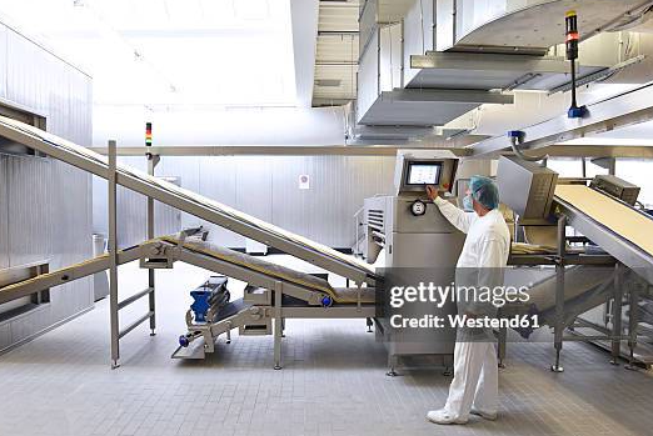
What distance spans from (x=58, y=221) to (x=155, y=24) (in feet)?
10.9

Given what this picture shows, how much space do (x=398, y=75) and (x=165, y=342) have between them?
3543mm

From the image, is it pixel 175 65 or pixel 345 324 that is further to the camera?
pixel 175 65

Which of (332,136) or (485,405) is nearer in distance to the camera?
(485,405)

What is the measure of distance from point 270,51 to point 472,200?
19.4 ft

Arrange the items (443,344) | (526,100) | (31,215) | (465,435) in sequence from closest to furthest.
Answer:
1. (465,435)
2. (443,344)
3. (31,215)
4. (526,100)

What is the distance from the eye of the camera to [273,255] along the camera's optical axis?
10.2 meters

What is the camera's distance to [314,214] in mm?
10467

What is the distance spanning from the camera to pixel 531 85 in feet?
14.6

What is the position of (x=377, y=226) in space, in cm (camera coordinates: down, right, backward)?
(9, 50, -466)

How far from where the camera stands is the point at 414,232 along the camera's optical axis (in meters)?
3.77

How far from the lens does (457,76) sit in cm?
402

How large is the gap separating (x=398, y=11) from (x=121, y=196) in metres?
7.78

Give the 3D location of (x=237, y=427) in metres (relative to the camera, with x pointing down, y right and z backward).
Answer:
(1.35, -0.58, -2.95)

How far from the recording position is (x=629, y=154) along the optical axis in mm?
6575

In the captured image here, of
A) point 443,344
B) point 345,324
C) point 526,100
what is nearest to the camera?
point 443,344

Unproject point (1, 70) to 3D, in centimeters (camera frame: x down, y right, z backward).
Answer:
(-139, -305, -421)

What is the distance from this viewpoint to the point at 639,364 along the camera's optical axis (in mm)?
4284

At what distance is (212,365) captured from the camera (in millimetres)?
4080

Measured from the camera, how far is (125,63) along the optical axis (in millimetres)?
7797

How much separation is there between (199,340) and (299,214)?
6.11 metres

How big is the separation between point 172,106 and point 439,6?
6.90 metres

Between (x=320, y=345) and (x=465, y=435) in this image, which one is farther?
(x=320, y=345)
